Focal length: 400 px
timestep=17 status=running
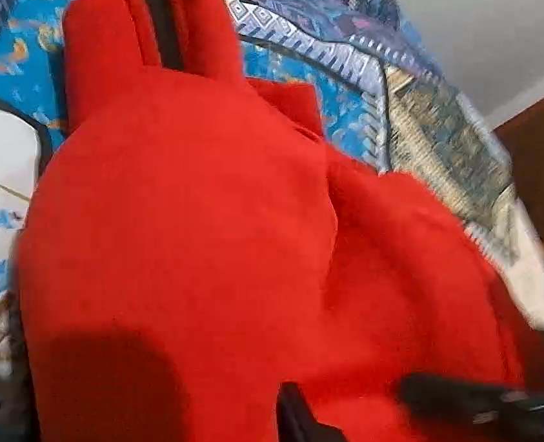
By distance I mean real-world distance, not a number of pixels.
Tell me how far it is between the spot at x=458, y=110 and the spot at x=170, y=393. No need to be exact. 42 cm
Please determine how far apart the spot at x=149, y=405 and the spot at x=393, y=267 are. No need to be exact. 11 cm
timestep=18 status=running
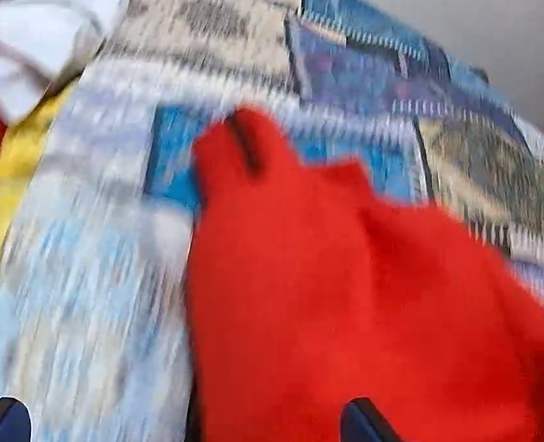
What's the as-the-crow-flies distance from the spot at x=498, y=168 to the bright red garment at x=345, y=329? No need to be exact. 33 cm
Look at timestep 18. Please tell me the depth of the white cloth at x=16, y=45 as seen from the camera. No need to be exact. 36 cm
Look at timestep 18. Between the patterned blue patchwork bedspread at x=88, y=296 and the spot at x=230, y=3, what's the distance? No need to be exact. 52 cm
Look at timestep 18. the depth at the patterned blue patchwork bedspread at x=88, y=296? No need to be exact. 18 cm
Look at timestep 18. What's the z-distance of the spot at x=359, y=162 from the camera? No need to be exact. 36 cm
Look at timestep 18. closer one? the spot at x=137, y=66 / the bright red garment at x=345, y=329 The bright red garment at x=345, y=329
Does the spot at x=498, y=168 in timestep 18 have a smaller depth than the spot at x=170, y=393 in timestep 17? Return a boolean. False
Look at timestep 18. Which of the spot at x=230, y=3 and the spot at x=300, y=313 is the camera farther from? The spot at x=230, y=3
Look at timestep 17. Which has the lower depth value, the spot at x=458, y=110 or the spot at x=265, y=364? The spot at x=265, y=364
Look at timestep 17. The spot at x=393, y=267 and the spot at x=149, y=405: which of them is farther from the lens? The spot at x=393, y=267
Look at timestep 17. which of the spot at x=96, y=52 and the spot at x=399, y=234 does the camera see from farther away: The spot at x=399, y=234
